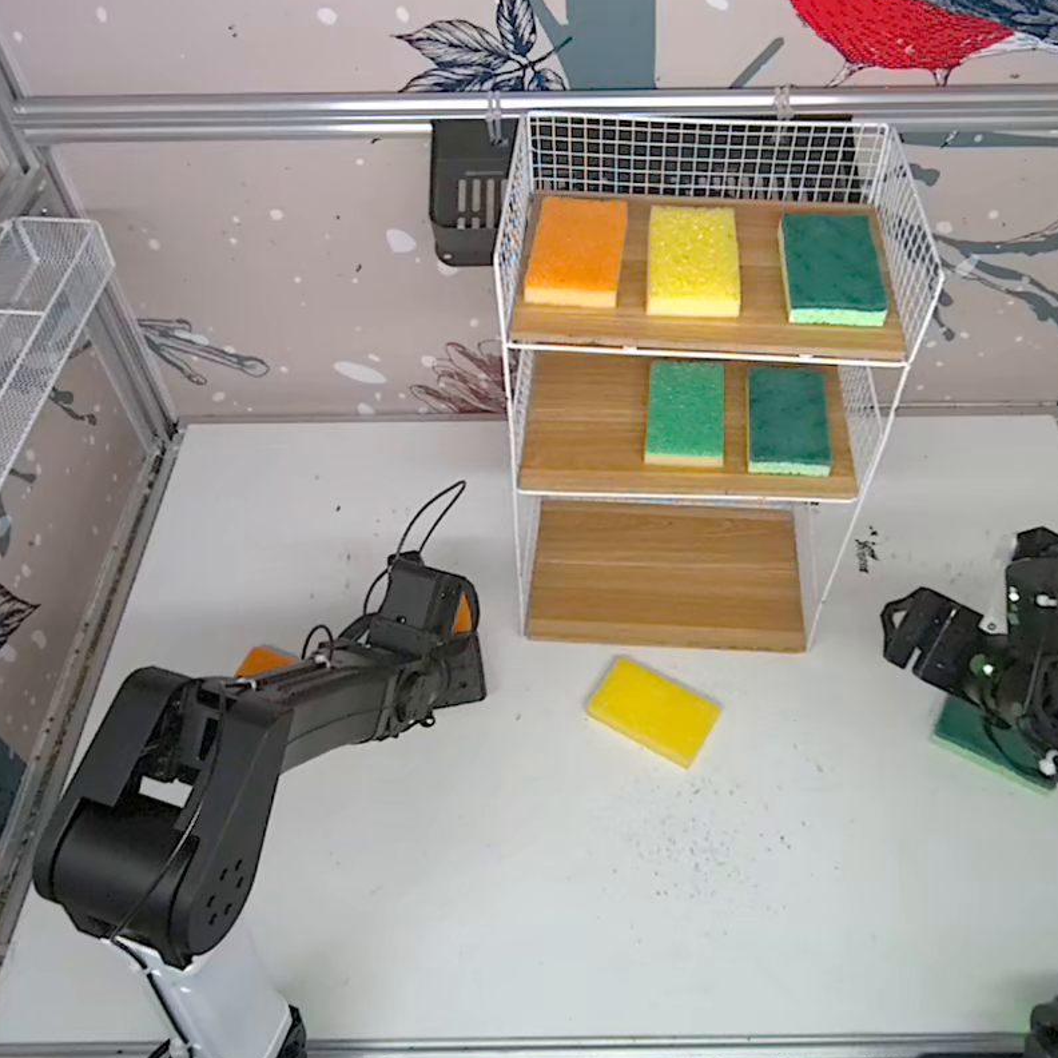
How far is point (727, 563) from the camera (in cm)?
108.3
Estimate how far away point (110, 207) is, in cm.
104.6
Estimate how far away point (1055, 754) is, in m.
0.601
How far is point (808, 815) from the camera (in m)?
0.910
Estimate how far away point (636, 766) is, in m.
0.937
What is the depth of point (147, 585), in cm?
108.1
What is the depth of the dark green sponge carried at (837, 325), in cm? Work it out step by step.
Opposite edges: (788, 323), (886, 327)
Actual size ≈ 7.1 cm
Size in pixels = √((886 - 788)² + (327 - 323)²) = 98 px
Focal length ≈ 970 px
Distance from the camera = focal length · actual size / size in pixels = 970 · 7.1 / 98 = 70.3 cm
